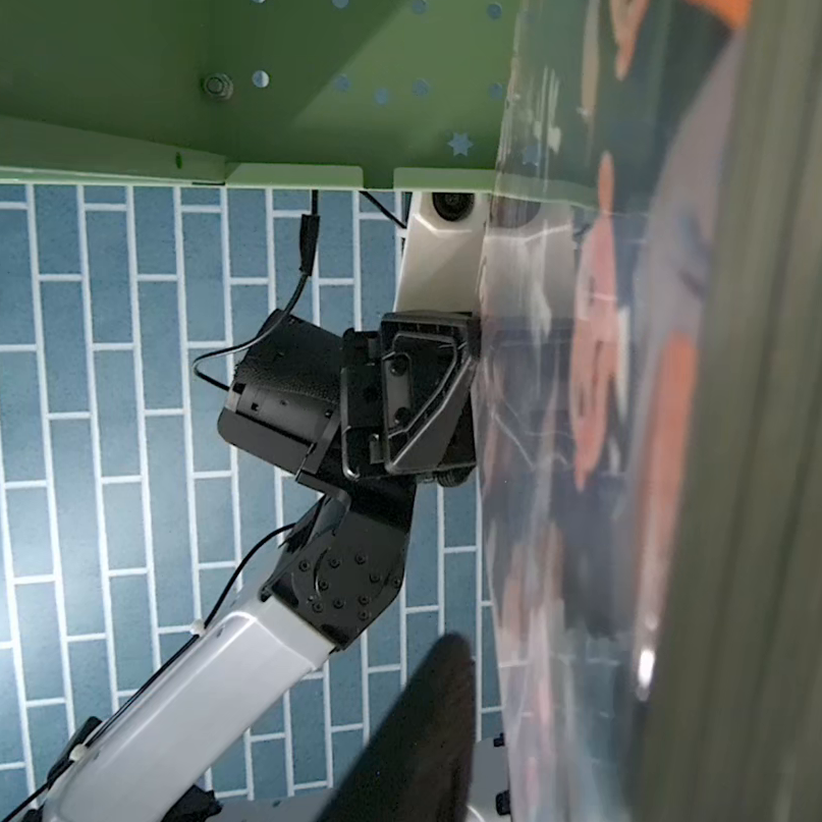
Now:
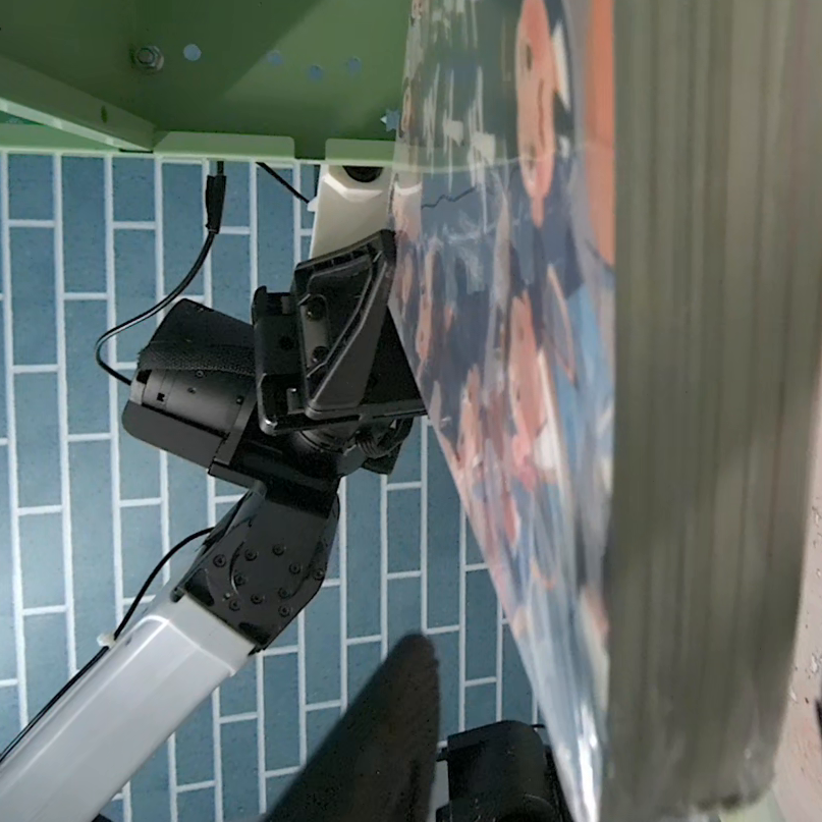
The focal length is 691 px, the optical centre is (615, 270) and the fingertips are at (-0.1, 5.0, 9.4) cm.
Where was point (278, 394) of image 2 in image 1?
[361, 441]
